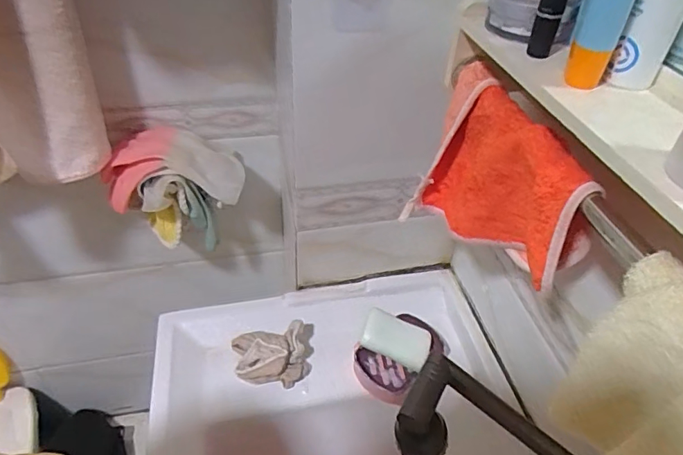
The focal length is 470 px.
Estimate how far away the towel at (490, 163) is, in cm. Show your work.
Endpoints: (428, 170), (586, 253)
Real span ≈ 17.3 cm
Span in pixels = √((586 - 428)² + (253 - 170)²) = 178 px
Distance = focal length · real span / span in pixels = 470 · 17.3 / 178 = 45.7 cm
